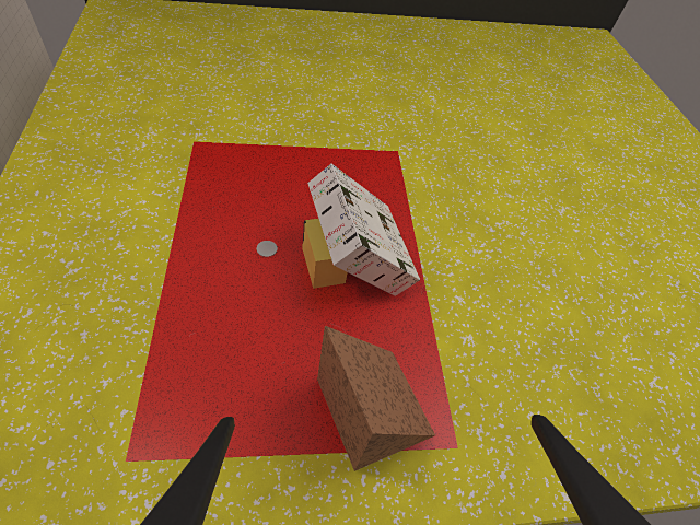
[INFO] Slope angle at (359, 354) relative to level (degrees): 52
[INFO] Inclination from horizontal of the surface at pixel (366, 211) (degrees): 45
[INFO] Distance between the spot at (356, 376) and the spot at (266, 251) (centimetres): 21.4
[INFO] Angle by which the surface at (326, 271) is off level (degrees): 90
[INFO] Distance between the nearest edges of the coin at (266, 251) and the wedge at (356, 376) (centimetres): 14.8
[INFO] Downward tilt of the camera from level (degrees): 52
